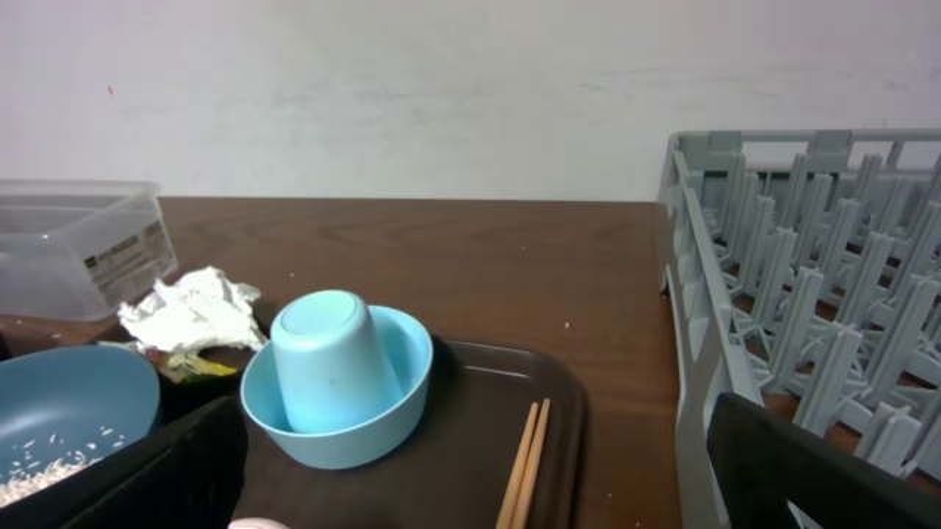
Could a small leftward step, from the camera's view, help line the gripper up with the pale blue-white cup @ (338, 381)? Yes
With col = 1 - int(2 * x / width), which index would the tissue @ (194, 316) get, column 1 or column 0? Column 1
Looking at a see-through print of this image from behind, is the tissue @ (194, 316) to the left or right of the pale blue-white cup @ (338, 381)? Right
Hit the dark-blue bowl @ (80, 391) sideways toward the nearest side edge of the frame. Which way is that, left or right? Left
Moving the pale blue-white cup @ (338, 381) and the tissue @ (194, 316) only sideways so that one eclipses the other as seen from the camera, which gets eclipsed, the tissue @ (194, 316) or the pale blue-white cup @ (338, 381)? The tissue
